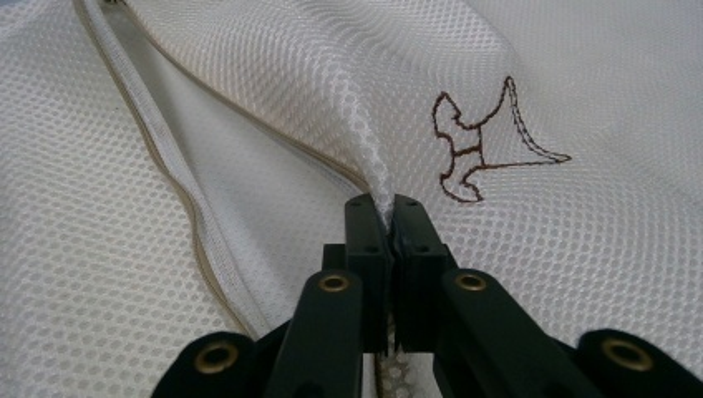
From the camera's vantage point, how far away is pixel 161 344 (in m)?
0.10

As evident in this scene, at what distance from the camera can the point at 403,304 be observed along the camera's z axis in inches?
3.03

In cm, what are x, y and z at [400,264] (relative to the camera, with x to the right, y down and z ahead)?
(1.1, 1.5, 8.0)

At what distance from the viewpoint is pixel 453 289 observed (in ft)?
0.22

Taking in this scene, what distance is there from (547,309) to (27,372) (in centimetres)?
16.2

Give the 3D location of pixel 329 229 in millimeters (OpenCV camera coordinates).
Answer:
(-8, 12, 140)

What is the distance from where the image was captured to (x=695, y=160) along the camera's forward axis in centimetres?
21.5

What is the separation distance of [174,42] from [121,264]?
0.13 m

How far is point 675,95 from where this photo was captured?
0.24 meters

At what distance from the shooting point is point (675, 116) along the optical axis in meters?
0.23

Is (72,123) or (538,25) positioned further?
(538,25)

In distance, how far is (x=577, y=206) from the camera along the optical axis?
166 mm

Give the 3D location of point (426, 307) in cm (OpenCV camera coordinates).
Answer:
(1.6, 2.3, 7.6)

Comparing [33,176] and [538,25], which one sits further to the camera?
[538,25]

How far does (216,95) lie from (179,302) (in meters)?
0.11

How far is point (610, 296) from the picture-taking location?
5.16 inches

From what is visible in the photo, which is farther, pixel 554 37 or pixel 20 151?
pixel 554 37

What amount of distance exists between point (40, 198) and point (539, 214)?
0.20m

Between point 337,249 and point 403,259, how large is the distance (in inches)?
0.68

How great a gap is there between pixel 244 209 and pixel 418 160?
81mm

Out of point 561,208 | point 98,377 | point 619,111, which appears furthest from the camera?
point 619,111

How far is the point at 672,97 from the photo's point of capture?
0.24 meters

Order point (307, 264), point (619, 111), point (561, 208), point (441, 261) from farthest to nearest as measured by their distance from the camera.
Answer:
point (619, 111), point (561, 208), point (307, 264), point (441, 261)
